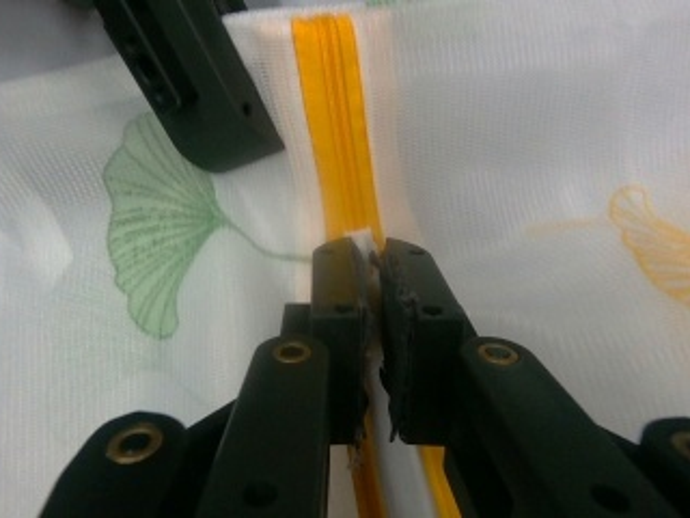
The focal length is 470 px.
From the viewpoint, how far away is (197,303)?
102 millimetres

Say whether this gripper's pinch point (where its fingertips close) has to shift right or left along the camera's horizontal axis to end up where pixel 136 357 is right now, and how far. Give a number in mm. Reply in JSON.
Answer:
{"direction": "left", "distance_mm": 47}

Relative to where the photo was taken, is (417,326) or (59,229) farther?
(59,229)

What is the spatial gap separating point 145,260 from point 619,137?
11.8cm

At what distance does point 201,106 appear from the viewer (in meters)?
0.09

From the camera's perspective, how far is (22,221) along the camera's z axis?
103 mm

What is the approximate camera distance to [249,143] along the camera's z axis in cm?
8.5

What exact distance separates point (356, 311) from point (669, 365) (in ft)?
0.23

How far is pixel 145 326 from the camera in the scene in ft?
0.33

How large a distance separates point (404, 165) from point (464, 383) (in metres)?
0.05

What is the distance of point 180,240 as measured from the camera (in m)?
0.10

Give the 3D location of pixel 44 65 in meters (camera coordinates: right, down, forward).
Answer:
(-0.093, -0.060, 0.139)

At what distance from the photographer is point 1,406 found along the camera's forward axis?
4.10 inches

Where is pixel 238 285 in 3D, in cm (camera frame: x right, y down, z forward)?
(-2.4, 0.6, 10.2)

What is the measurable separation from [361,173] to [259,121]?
0.91 inches

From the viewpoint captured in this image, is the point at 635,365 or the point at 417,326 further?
the point at 635,365

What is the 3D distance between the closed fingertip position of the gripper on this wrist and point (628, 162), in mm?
75

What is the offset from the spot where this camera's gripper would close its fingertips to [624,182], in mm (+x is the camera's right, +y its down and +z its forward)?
(66, -25, 6)

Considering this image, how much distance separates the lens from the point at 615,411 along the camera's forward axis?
0.10 meters

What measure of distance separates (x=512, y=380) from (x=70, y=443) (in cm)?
8.3

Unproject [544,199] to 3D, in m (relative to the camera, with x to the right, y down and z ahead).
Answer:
(0.047, -0.014, 0.114)

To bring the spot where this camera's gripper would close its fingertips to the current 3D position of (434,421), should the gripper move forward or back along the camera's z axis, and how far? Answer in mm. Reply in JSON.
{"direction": "back", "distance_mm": 35}

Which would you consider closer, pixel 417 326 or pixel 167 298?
pixel 417 326

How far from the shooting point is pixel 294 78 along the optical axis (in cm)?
8.8

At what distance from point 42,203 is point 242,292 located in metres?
0.05
